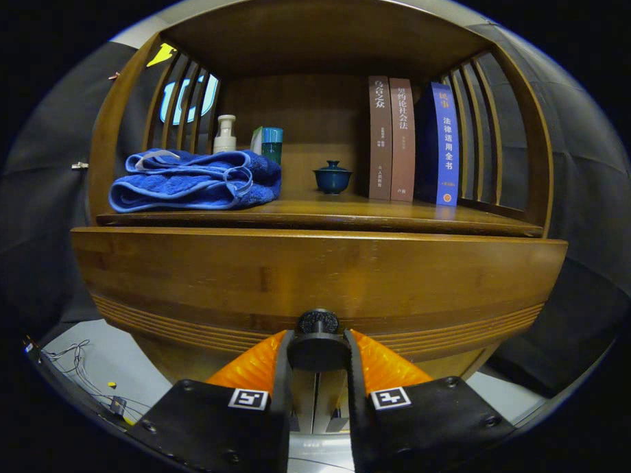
Estimate the camera's range to the small dark blue lidded cup. In cm, please. If something is missing from the image, reply "can't see it". -> 38.3 centimetres.
Give a pixel on the white pump bottle, and its distance along the optical axis in cm. If something is missing from the image, reply "can't see it". -> (225,134), 36.1 centimetres
distance from camera to point (246,235), in cm? -> It's about 12.8 centimetres away.
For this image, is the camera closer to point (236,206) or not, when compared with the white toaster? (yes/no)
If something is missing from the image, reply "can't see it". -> can't see it
wooden countertop visible? (yes/no) -> Yes.
Give a pixel on the folded blue towel, and its distance along the optical axis in cm. If something is missing from the image, reply "can't see it". -> (195,181), 17.6 centimetres
